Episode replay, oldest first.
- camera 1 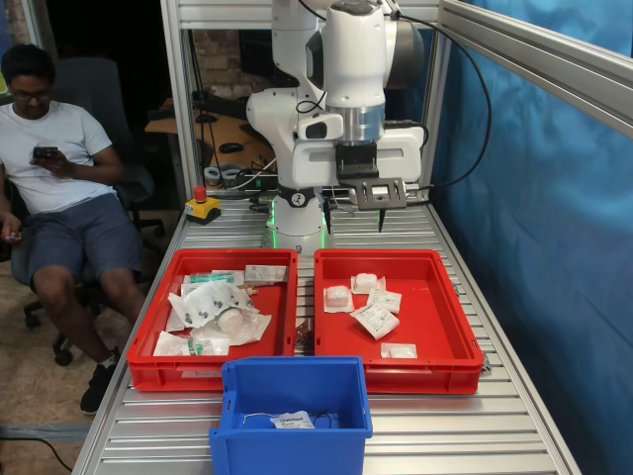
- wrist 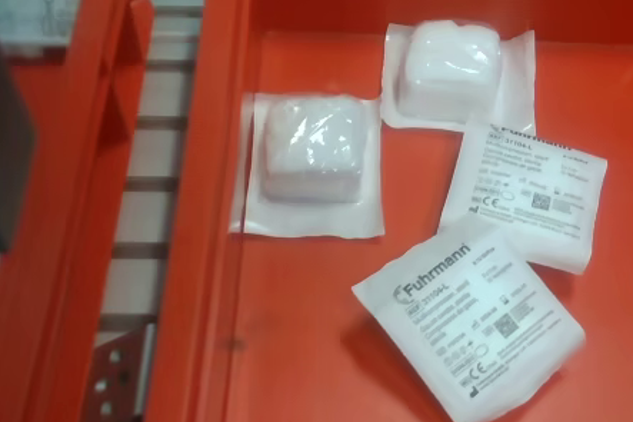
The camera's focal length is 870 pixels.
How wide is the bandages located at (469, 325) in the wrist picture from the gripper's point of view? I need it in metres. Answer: 0.070 m
